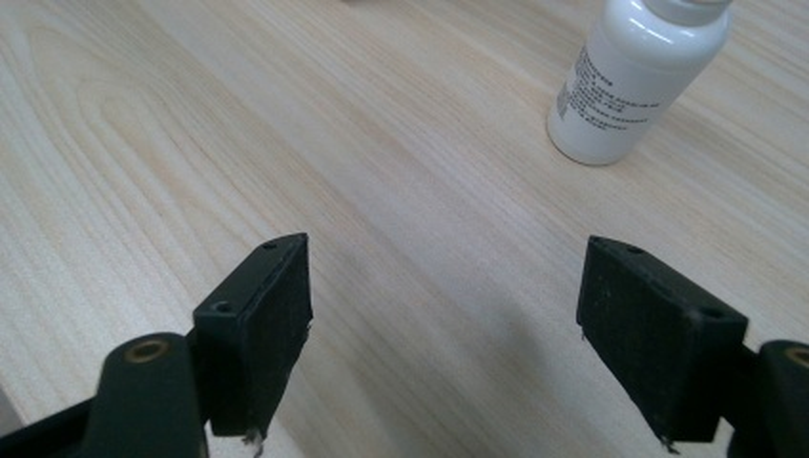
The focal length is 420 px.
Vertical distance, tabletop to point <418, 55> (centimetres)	0.0
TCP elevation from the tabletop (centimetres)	1.8
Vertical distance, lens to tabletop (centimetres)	12.4
